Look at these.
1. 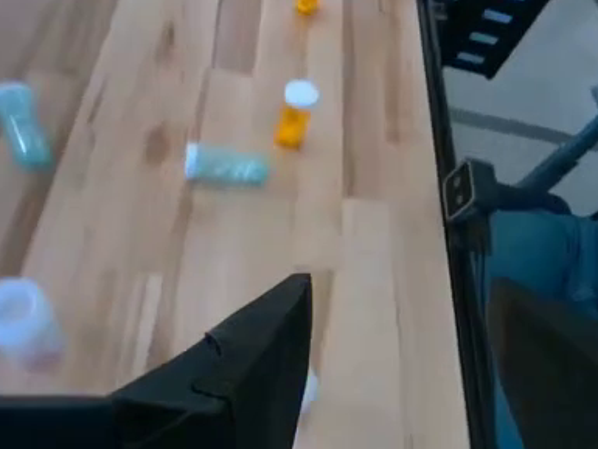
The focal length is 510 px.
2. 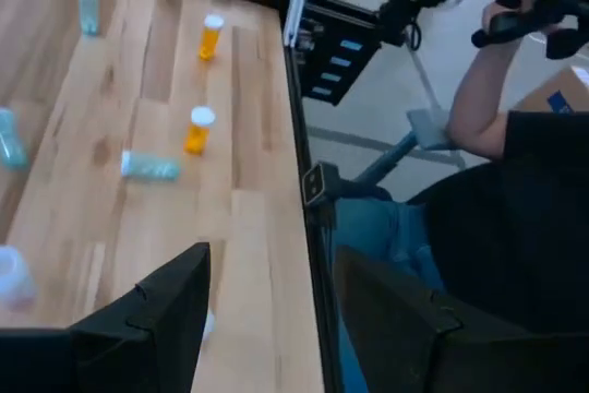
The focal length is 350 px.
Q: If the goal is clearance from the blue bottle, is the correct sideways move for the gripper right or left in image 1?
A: Right
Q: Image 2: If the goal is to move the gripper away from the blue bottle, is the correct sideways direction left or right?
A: Right
